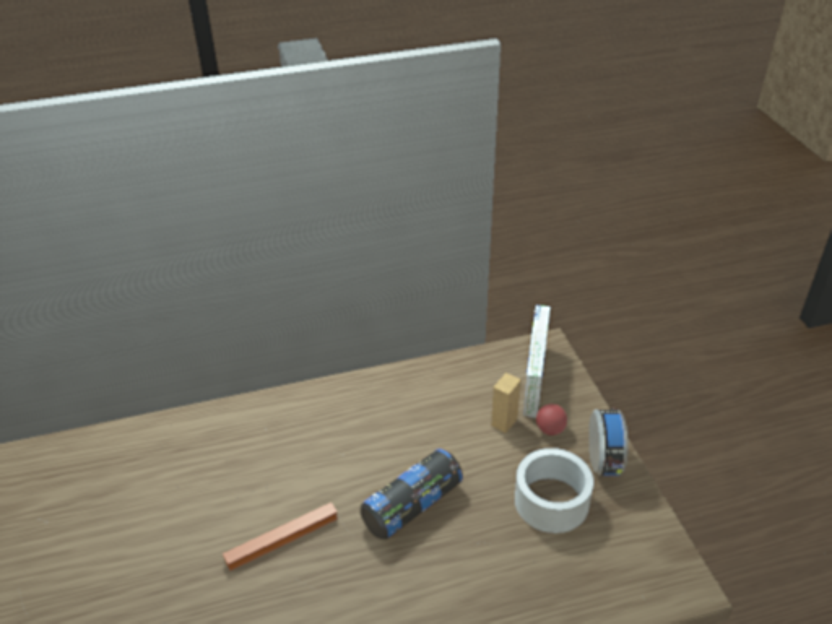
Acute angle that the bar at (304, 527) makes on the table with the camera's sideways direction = 31 degrees
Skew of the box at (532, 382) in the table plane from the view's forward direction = 12 degrees
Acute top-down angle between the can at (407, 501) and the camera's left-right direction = 42 degrees
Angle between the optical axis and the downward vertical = 49 degrees
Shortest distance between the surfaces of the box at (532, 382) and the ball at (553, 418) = 0.007 metres
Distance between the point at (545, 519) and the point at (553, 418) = 0.155 metres
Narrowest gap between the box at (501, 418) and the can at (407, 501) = 0.103 metres
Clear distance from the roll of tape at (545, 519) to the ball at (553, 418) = 0.054 metres
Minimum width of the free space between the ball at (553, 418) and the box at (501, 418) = 0.027 metres
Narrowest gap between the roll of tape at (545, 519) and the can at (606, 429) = 0.017 metres
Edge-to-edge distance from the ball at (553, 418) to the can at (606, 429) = 0.031 metres
